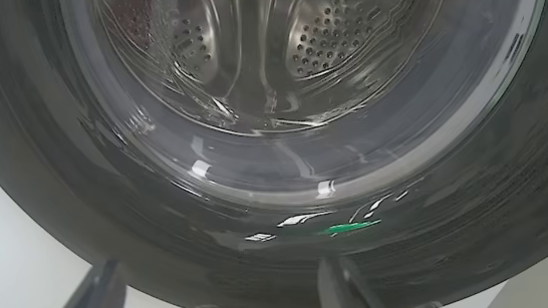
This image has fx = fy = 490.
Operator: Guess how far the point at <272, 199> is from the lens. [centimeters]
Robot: 46.9 cm.
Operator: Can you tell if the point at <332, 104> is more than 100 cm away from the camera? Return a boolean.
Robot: False
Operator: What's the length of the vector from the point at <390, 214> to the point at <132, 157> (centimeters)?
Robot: 23.4 cm.
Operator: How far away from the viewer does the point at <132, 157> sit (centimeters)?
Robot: 43.3 cm.
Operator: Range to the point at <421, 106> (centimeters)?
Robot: 43.6 cm.
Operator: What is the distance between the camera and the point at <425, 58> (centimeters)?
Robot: 42.7 cm.
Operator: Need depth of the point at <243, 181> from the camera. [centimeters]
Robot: 46.8 cm.
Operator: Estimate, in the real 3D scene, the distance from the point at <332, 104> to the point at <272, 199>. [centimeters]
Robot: 10.1 cm.
